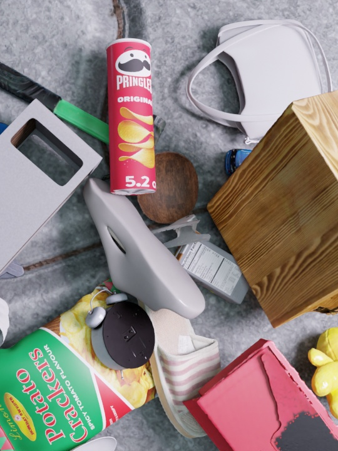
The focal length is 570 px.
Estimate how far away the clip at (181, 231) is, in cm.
88.7
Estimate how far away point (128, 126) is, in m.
0.82
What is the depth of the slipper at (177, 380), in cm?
88.1
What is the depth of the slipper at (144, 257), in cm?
84.3
